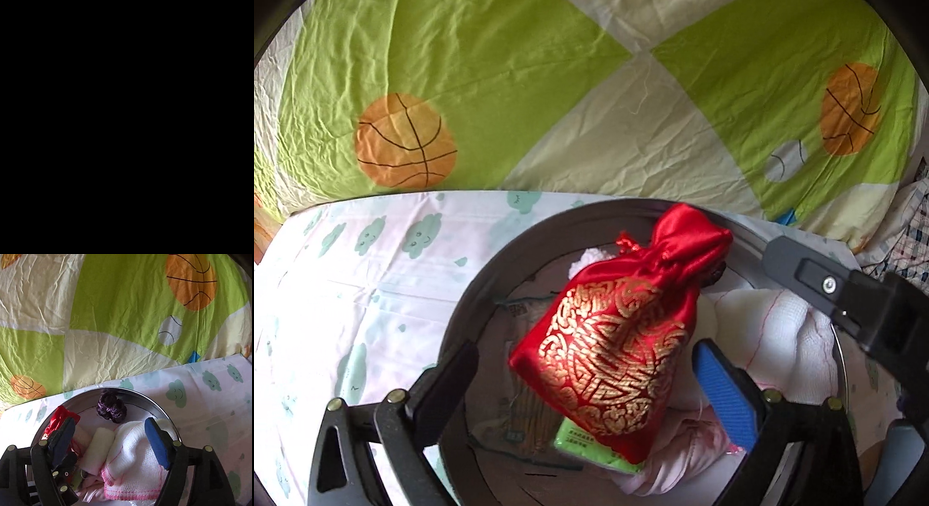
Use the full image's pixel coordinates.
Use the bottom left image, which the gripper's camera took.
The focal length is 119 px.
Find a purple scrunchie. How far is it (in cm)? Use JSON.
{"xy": [112, 409], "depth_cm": 20.1}
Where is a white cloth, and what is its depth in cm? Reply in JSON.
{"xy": [127, 452], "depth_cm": 11.9}
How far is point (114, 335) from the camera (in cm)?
24.2
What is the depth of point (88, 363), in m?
0.301
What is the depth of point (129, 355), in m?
0.277
